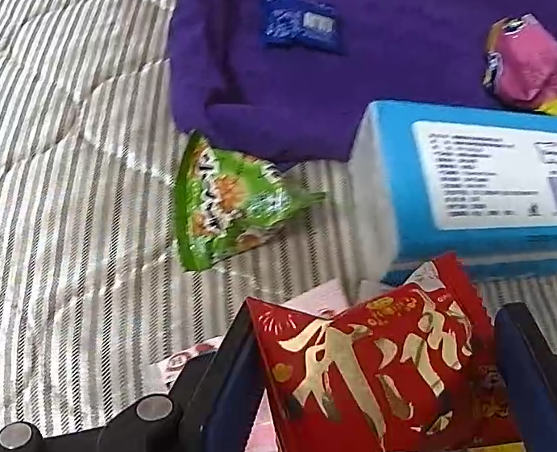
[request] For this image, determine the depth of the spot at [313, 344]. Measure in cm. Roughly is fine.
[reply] That's 10 centimeters.
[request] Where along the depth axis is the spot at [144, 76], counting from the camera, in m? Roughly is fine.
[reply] I'd say 0.32 meters.
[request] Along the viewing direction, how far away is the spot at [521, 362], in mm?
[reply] I'd estimate 87 millimeters.
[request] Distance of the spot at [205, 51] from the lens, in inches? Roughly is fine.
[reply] Looks like 11 inches.
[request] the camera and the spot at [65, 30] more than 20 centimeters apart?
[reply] Yes.
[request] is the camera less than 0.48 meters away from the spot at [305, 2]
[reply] Yes.
